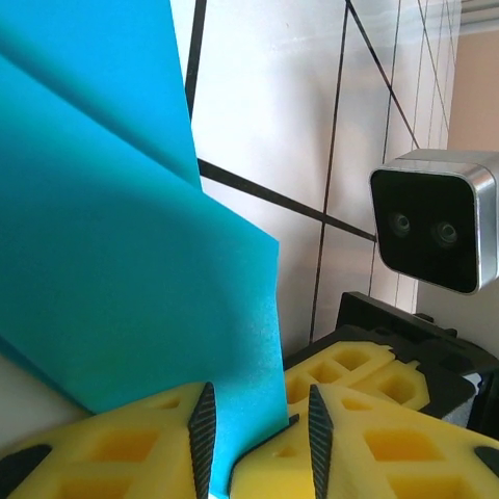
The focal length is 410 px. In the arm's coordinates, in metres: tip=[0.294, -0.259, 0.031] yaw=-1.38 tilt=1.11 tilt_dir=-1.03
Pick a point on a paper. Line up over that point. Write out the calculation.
Paper: pixel (82, 208)
Going straight down, the gripper lands at: (230, 393)
Offset right in the image: about -0.031 m
Offset up in the image: about 0.045 m
Image right, in the arm's axes = (cos(yaw), sin(yaw)) = (cos(-1.38), sin(-1.38)) = (0.190, -0.982)
Image up, in the arm's axes = (-sin(yaw), cos(yaw)) = (0.982, 0.190)
Move = offset right * image right + offset up * image up = -0.031 * (0.190, -0.982) + 0.045 * (0.982, 0.190) = (0.038, 0.039) m
Target = tip + move = (0.294, -0.259) + (0.038, 0.039) = (0.332, -0.220) m
Distance to move = sqrt(0.038^2 + 0.039^2) = 0.054 m
Already lined up (within 0.02 m)? 0.054 >= 0.02, so no
